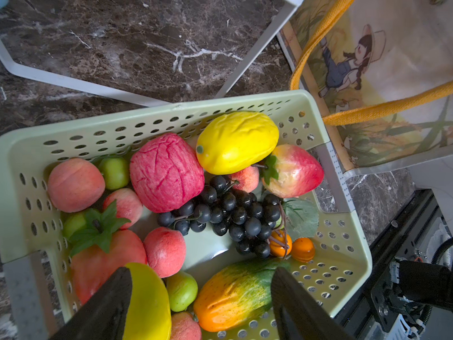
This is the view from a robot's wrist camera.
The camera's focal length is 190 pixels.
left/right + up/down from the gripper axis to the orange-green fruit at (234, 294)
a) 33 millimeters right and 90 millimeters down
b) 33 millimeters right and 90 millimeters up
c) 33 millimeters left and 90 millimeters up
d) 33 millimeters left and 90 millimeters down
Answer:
a
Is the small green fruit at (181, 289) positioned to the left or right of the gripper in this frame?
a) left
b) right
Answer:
a
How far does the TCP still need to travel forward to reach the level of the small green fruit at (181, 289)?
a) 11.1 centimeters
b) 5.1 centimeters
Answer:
b
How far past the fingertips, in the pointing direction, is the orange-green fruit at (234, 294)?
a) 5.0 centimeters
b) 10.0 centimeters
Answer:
a
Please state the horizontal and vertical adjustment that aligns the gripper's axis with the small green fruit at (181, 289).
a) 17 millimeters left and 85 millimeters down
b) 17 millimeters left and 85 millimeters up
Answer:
a
